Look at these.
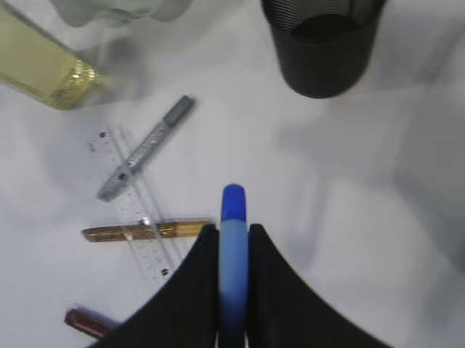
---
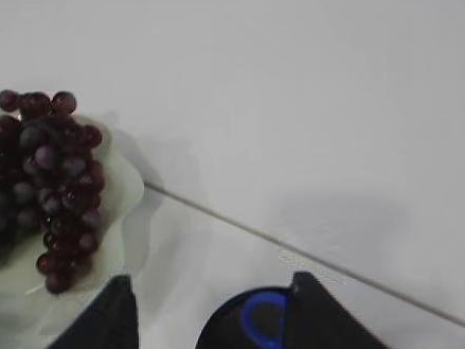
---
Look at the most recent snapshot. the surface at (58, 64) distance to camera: 57 cm
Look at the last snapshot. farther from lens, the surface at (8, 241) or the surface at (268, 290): The surface at (8, 241)
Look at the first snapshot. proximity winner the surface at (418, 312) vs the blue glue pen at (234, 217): The blue glue pen at (234, 217)
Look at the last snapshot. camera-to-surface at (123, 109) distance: 52 cm
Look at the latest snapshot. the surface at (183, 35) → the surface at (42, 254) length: 30 cm
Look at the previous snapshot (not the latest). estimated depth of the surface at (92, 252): 35 cm
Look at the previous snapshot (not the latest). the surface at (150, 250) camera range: 33 cm
